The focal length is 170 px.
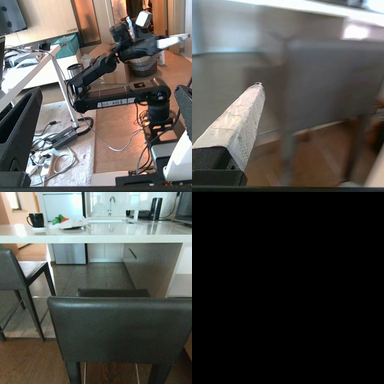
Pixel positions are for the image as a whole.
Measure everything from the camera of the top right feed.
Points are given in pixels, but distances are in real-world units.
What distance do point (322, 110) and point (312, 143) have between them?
73.6 centimetres

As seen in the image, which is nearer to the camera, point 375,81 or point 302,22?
point 375,81

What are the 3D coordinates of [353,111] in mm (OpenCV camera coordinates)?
(213, 49, 537)

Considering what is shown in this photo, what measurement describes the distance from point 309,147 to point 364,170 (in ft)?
1.250

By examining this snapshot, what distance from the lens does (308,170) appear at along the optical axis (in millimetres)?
969

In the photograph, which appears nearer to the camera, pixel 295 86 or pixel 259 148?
pixel 295 86

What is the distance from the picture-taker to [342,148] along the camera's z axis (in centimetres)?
113.5

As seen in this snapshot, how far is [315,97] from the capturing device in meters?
0.441

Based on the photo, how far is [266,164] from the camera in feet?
3.294

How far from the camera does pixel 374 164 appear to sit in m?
1.039

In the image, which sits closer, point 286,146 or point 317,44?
point 317,44

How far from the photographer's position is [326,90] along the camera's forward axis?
17.34 inches

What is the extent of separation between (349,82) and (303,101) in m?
0.146

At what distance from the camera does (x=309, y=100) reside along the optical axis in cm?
43.6

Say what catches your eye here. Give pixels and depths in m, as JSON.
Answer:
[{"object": "blurred grey stool", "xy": [333, 79], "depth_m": 0.432}]

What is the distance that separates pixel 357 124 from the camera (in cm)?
62.6

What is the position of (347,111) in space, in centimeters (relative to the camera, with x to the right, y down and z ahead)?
(18.8, 4.8, 52.3)

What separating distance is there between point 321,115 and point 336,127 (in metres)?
0.880
